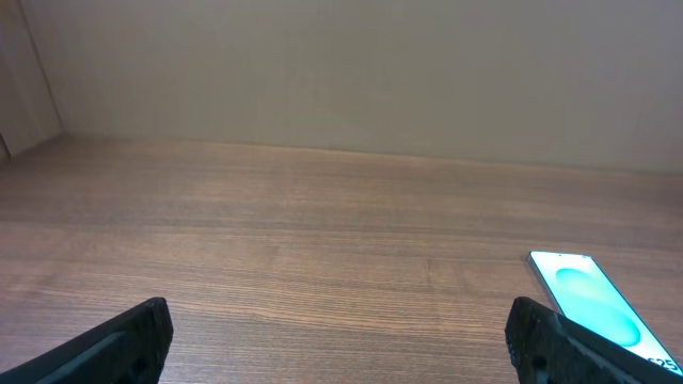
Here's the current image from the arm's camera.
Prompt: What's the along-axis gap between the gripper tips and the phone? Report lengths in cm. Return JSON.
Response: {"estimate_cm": 18.1}

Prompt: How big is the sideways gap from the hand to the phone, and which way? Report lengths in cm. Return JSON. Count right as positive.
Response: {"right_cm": 23.7}

